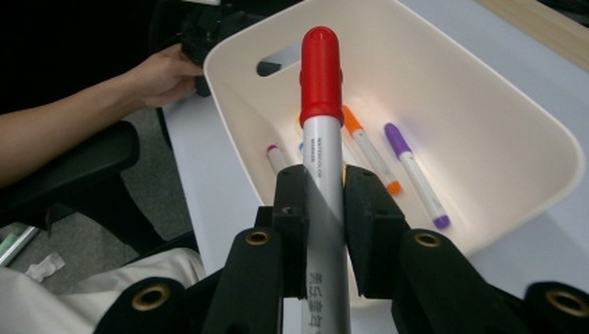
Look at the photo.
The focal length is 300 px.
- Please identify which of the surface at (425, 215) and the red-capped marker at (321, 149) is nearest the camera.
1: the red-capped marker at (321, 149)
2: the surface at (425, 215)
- 1: the red-capped marker at (321, 149)
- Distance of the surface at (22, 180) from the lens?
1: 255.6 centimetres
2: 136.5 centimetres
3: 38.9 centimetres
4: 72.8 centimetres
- 3: 38.9 centimetres
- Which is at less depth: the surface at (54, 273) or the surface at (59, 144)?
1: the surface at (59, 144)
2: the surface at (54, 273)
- 1: the surface at (59, 144)
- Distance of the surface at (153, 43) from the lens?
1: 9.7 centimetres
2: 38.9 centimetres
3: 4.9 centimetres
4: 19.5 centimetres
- 2: 38.9 centimetres
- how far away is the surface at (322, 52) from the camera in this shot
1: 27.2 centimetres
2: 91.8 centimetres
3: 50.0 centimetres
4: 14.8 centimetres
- 4: 14.8 centimetres
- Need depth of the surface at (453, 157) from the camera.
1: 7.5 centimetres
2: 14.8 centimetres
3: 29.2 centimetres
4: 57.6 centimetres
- 3: 29.2 centimetres
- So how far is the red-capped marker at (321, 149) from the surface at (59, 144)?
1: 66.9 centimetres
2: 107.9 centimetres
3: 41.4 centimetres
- 3: 41.4 centimetres
